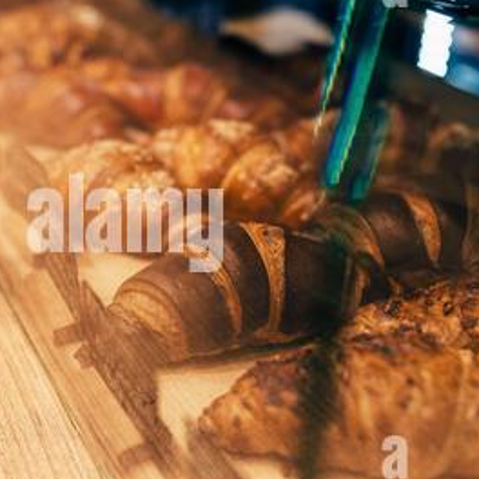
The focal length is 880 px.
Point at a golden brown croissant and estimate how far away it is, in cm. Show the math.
Position in the image: (182, 95)
Edge pixels: (84, 75), (294, 115)
Apparent size = √((294 − 84)² + (115 − 75)²) = 214 px
True size ≈ 13.1 cm
Distance = focal length × true size / apparent size = 880 × 13.1 / 214 = 53.9 cm
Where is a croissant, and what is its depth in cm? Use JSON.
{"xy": [51, 40], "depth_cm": 64.4}
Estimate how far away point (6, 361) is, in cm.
41.4
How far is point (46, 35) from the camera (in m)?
0.654
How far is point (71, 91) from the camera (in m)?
0.543
